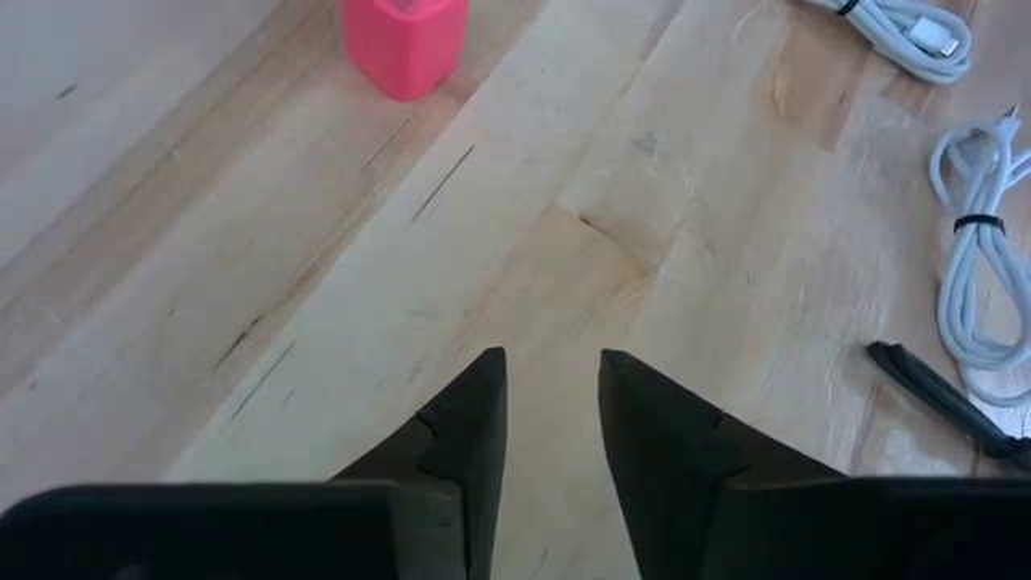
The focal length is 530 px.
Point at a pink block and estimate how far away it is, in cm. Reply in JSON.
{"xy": [405, 39], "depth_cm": 15.6}
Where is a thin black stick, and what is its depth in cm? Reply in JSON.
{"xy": [944, 395], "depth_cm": 18.1}
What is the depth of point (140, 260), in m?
0.150
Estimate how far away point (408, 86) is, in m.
0.176
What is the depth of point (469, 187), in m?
0.179
